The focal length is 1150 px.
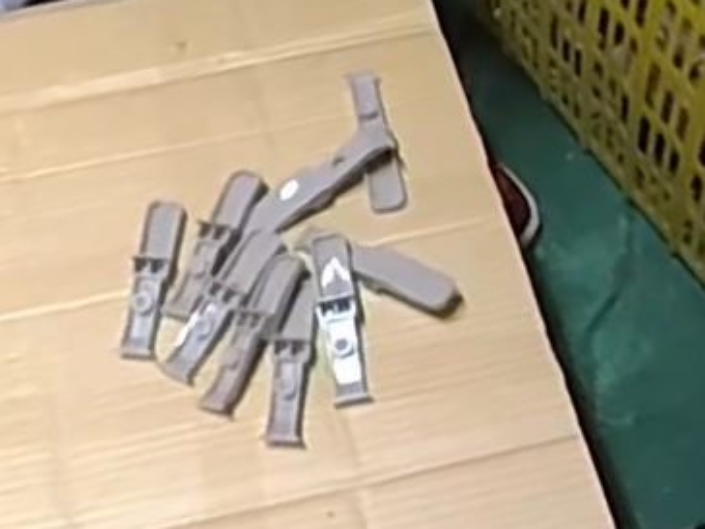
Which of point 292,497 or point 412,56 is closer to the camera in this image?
point 292,497

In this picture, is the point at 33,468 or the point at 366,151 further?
the point at 366,151

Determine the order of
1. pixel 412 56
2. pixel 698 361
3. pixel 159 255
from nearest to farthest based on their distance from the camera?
pixel 159 255 < pixel 412 56 < pixel 698 361

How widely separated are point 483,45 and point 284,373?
596 mm

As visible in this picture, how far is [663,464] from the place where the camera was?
2.904 feet

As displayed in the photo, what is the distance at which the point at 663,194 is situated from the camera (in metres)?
0.957

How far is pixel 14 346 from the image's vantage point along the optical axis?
0.628 metres

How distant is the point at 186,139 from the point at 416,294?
0.187 m

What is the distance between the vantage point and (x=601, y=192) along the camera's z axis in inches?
40.63

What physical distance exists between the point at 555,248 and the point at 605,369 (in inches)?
4.68

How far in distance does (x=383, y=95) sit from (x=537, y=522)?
0.285 meters

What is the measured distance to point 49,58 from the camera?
0.753 m

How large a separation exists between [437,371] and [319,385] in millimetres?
63

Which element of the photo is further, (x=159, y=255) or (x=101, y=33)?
(x=101, y=33)

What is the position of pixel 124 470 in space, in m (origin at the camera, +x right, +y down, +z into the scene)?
(-0.118, 0.107, 0.591)

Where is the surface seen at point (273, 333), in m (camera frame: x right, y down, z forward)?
(-0.042, 0.037, 0.615)

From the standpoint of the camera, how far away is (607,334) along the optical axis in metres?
0.943

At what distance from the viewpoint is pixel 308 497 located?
1.889 ft

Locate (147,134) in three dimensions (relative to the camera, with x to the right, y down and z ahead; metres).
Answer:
(-0.125, -0.079, 0.711)

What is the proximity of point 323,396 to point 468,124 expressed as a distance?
201mm

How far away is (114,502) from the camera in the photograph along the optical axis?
0.581 metres

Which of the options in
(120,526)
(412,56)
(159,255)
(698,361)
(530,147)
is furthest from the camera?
(530,147)

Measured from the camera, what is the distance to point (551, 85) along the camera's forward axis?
1.052 meters
